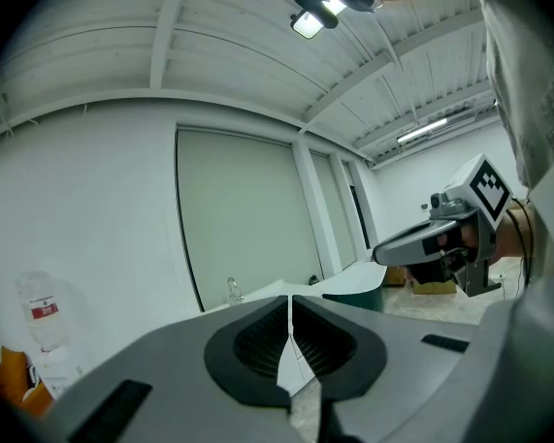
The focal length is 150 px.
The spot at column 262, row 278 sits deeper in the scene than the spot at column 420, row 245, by 131 centimetres.
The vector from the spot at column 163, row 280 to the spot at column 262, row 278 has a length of 88 centimetres.
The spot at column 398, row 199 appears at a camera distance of 374 centimetres.
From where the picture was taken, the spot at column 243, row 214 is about 149 centimetres away.
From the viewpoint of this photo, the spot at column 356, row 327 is 6 centimetres away.
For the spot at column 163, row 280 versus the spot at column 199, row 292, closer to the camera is the spot at column 163, row 280.
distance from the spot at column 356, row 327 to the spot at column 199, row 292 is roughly 133 centimetres
